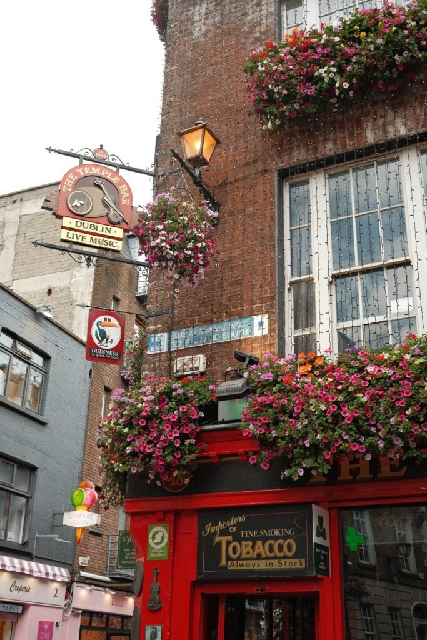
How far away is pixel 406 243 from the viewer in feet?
27.9

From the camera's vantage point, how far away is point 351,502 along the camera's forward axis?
7.32 meters

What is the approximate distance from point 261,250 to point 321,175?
137 centimetres

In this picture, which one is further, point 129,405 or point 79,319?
point 79,319

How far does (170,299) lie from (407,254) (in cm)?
335

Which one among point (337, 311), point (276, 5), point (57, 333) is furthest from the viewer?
point (57, 333)

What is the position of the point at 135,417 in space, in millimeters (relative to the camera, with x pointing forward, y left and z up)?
(8086, 921, -1145)

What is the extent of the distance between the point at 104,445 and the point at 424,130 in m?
5.66

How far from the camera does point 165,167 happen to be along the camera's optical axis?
35.4 feet

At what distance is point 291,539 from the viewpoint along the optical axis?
24.1 ft

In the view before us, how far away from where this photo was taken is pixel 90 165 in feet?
37.4

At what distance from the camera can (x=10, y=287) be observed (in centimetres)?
2411

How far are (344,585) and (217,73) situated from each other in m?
7.71

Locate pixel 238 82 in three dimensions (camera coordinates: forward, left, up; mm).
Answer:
(10523, -383, 3647)

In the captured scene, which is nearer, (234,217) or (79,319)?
(234,217)

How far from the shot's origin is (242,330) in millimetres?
9008

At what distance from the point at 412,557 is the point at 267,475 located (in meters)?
1.75

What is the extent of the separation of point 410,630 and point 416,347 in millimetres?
2768

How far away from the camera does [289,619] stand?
7766 mm

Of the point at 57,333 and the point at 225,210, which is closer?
the point at 225,210

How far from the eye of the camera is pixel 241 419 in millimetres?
8000

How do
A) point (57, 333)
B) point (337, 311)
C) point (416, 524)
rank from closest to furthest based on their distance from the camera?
point (416, 524) → point (337, 311) → point (57, 333)

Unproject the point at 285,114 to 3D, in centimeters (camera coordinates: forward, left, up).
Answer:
(941, -99, 282)
